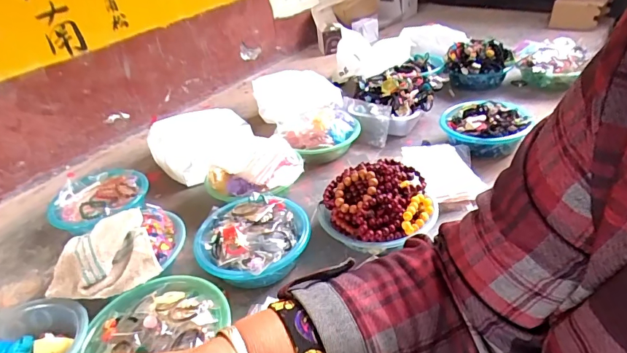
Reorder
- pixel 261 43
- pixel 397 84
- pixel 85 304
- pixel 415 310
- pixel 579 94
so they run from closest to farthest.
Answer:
1. pixel 579 94
2. pixel 415 310
3. pixel 85 304
4. pixel 397 84
5. pixel 261 43

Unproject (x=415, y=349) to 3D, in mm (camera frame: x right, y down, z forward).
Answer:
(73, 124, 298)

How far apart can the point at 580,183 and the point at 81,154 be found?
1.45m

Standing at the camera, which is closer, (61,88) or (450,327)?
(450,327)

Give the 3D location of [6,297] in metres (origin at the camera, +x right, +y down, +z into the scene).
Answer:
(-0.649, 0.256, 0.878)

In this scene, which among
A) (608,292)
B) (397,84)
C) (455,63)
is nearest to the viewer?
(608,292)

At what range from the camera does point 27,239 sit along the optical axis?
1.04 metres

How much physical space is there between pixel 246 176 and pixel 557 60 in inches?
42.55

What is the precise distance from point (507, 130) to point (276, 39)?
122.5 cm

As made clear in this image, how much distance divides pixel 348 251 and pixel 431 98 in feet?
1.92

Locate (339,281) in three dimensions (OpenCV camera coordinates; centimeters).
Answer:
(2.0, 8.2, 32.2)

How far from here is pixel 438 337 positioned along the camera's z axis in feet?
1.00

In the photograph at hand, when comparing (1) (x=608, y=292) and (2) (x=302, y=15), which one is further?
(2) (x=302, y=15)

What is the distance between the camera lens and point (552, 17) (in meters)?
1.85

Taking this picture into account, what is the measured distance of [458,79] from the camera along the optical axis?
1.42 meters

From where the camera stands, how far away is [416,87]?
1225 mm

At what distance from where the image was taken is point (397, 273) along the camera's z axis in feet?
1.07

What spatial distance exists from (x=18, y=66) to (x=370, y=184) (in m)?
1.11

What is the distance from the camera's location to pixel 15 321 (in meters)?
0.76

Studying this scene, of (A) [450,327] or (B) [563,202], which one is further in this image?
(A) [450,327]

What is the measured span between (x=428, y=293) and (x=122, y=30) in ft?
4.75

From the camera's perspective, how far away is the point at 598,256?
220mm

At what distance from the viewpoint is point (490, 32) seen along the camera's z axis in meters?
2.06
